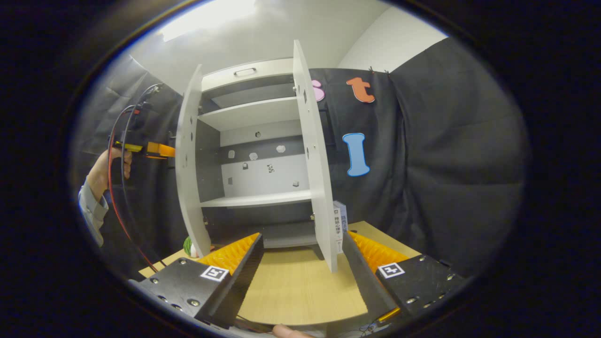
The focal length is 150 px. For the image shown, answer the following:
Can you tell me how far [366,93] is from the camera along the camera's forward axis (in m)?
0.899

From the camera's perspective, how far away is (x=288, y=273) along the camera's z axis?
0.463 meters

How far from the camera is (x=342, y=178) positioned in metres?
0.908

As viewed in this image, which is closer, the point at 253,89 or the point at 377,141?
the point at 253,89

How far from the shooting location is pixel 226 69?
0.507 metres

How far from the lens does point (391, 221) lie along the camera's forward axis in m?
0.938

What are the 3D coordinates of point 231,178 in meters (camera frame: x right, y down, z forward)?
(-0.398, 0.038, 0.793)

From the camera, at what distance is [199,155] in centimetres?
56.7

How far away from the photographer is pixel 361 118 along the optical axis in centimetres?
89.4

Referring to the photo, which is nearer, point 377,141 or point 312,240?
point 312,240

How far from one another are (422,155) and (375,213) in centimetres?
56.8

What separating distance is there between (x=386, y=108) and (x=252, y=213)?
122.9cm

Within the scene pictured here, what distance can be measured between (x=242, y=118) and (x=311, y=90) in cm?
49.9

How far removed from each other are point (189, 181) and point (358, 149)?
916mm

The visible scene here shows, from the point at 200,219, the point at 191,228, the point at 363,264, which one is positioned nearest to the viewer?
the point at 363,264

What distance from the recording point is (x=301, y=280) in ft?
1.343

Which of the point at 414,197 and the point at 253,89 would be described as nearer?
the point at 253,89

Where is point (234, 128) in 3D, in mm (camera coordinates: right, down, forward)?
(-394, -296, 787)

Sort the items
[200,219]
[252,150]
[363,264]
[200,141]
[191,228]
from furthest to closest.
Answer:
[252,150], [200,141], [200,219], [191,228], [363,264]

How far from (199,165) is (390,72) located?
5.267 feet

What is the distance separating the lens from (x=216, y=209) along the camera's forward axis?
0.660m

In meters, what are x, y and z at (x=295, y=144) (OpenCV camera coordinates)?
(-0.033, -0.177, 0.814)

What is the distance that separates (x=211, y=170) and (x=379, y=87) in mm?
1320
